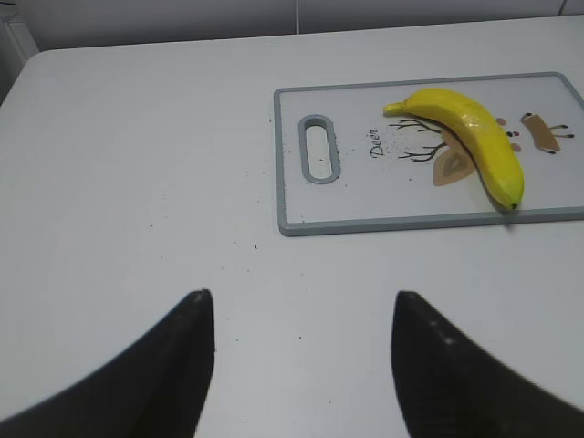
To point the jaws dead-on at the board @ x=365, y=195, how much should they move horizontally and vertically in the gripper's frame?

Right by 0.066 m and down by 0.073 m.

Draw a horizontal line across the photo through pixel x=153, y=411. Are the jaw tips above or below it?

Above.

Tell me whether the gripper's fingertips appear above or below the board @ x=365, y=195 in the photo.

Below.

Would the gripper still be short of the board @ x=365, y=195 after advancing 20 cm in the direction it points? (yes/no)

Yes.

